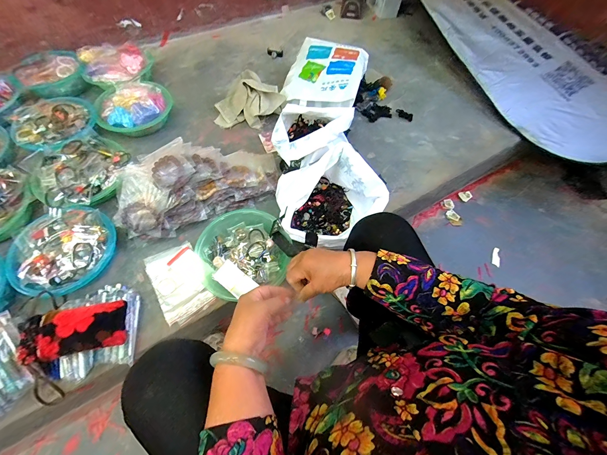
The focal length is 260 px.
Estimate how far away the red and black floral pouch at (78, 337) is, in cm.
54.3
